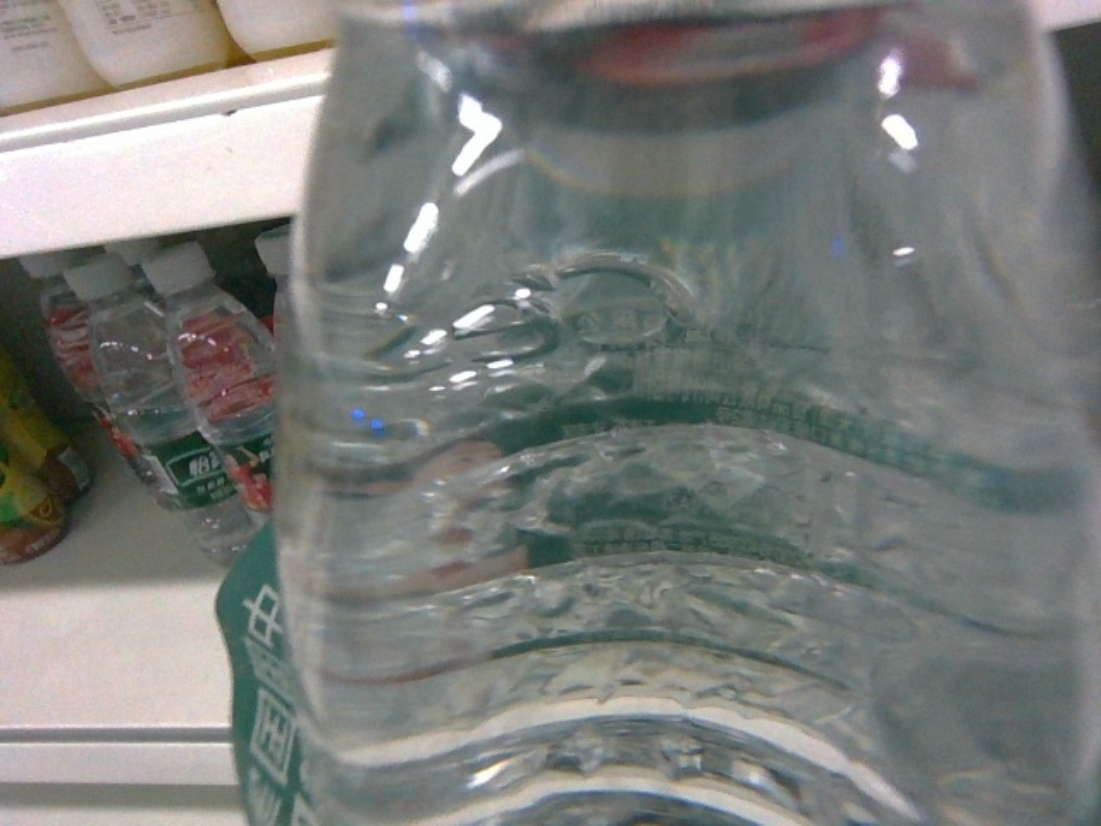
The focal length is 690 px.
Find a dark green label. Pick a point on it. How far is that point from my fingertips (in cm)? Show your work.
Where the fingertips would meet: pixel (625, 584), depth ≈ 10.1 cm
Dark green label: pixel (193, 472), depth ≈ 44.2 cm
Ahead = object depth - fingertip depth = 44.2 - 10.1 = 34.1 cm
Right of the fingertips ≈ -24.8 cm
Down from the fingertips ≈ 0.5 cm
Distance = √(ahead² + right² + down²) = √(34.1² + (-24.8)² + 0.5²) = 42.2 cm
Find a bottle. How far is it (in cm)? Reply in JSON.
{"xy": [131, 362], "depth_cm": 41.0}
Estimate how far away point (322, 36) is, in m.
0.309
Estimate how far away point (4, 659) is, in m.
0.461
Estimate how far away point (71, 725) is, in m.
0.404
